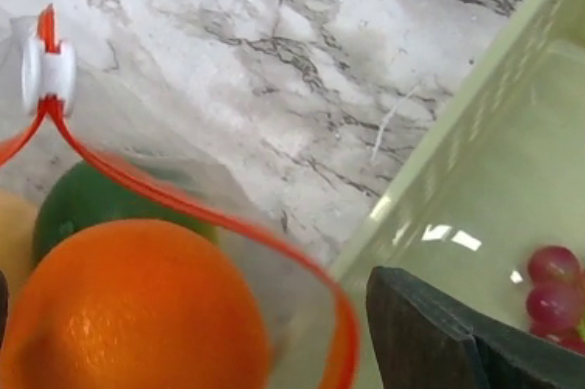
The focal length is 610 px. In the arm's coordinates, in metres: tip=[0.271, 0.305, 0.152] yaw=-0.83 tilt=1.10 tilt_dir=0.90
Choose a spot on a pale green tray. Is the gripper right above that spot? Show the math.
Pale green tray: pixel (491, 140)
Where the gripper would land: (186, 279)
Error right in the image ≈ 0.092 m
Error up in the image ≈ 0.065 m
Image right, in the arm's axes = (cos(yaw), sin(yaw)) = (cos(-0.83), sin(-0.83)) = (0.675, -0.738)
Image up, in the arm's axes = (-sin(yaw), cos(yaw)) = (0.738, 0.675)
Move = error right × image right + error up × image up = 0.092 × (0.675, -0.738) + 0.065 × (0.738, 0.675) = (0.110, -0.024) m
New position = tip + move = (0.271, 0.305) + (0.110, -0.024) = (0.381, 0.281) m
Length of the move = √(0.110² + (-0.024)²) = 0.113 m
Lined up (within 0.02 m)? 0.113 ≥ 0.02, so no
